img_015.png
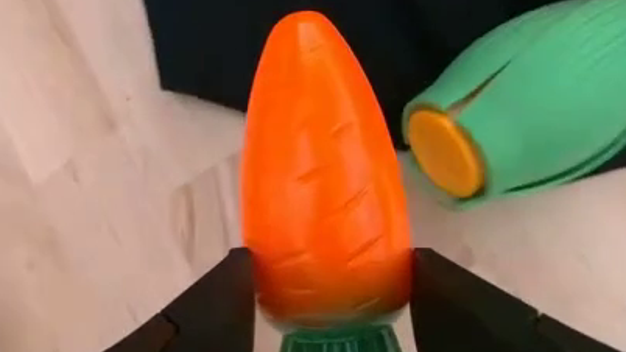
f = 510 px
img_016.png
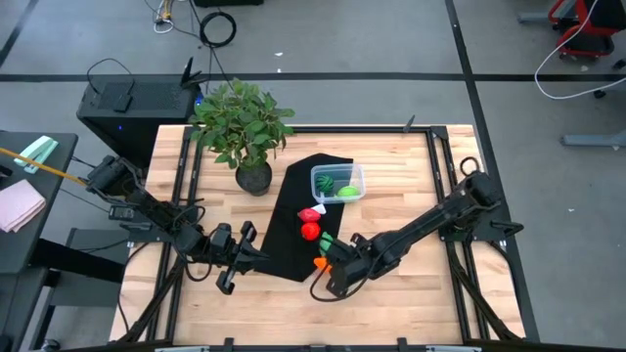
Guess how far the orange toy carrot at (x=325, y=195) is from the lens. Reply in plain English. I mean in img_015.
The orange toy carrot at (x=325, y=195) sits 9.9 cm from the camera.

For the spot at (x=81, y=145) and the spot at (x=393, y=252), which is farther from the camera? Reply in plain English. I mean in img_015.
Between the spot at (x=393, y=252) and the spot at (x=81, y=145), the one that lies farther from the camera is the spot at (x=81, y=145).

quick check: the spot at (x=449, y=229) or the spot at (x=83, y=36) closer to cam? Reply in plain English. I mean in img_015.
Comparing the spot at (x=449, y=229) and the spot at (x=83, y=36), the smaller distance from the camera belongs to the spot at (x=449, y=229).

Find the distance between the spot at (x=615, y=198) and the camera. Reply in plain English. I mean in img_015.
In camera coordinates, the spot at (x=615, y=198) has a depth of 17.2 cm.

